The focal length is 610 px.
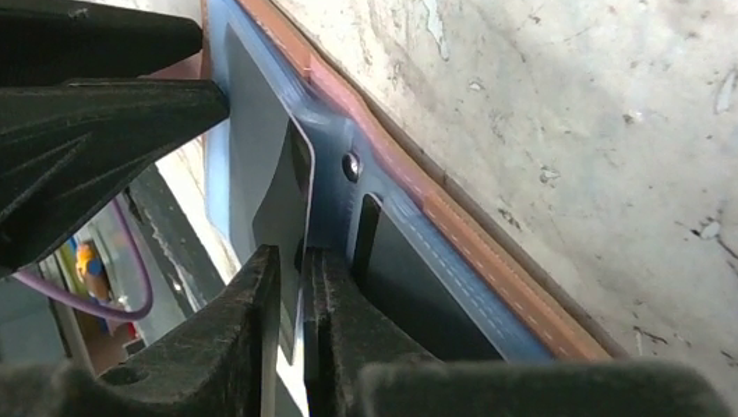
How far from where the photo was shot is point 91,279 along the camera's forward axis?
838 mm

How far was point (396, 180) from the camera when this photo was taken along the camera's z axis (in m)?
0.114

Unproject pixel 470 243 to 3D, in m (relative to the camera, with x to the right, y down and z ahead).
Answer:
(0.017, 0.006, 0.103)

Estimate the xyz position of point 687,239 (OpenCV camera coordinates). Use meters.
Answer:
(0.037, 0.003, 0.073)

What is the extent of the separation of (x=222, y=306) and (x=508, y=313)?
0.047 metres

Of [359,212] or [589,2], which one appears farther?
[359,212]

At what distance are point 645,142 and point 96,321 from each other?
2433 millimetres

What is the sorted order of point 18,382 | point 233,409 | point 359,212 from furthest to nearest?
point 359,212
point 233,409
point 18,382

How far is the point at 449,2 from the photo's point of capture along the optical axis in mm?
90

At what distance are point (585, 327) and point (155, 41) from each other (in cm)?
13.3

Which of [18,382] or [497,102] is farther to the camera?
[497,102]

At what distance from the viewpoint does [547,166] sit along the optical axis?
0.087 meters

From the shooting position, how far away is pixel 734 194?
0.066m

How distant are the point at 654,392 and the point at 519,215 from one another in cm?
6.2

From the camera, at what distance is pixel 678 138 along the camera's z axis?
2.72 inches

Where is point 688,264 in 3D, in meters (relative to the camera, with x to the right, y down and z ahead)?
(0.037, 0.006, 0.074)

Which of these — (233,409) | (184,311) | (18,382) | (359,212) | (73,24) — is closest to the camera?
(18,382)

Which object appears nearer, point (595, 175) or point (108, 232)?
point (595, 175)

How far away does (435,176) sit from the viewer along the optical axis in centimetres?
11.0

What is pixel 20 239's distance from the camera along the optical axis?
163 millimetres

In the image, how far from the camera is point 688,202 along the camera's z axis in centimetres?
7.1

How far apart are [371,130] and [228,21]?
0.198 ft
